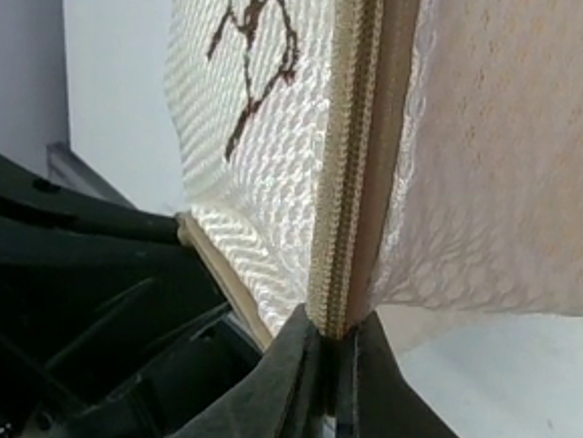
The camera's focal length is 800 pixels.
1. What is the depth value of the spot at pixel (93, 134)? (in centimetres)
66.5 centimetres
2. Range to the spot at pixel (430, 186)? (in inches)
4.9 inches
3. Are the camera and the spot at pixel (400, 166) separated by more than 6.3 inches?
no
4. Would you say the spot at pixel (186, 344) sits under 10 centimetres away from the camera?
no
